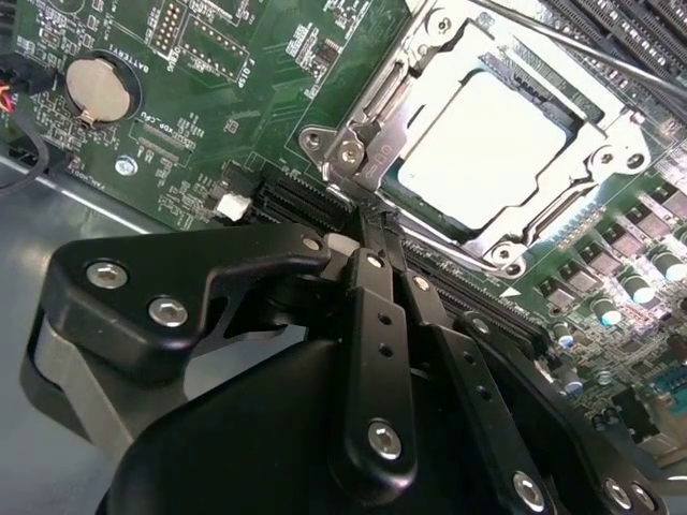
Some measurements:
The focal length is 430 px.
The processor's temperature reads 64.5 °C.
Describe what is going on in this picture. A black robotic hand with several jointed fingers is positioned over a green computer motherboard. A metal-framed processor socket with a bright, shiny center sits beyond the fingers, surrounded by slots and small electronic components. A grey surface is visible along the left side.
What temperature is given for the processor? 64.5 °C
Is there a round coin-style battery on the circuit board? Yes, a round coin-style battery is mounted on the board.
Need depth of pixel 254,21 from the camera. 12.6 centimetres
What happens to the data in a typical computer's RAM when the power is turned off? It is lost, because typical RAM is volatile memory.
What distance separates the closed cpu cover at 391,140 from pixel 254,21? 5.4 centimetres
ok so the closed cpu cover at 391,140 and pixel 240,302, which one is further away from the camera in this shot The closed cpu cover at 391,140
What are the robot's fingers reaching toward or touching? The fingers are at the black slots beside the processor socket, though it isn't clear whether they are gripping anything.
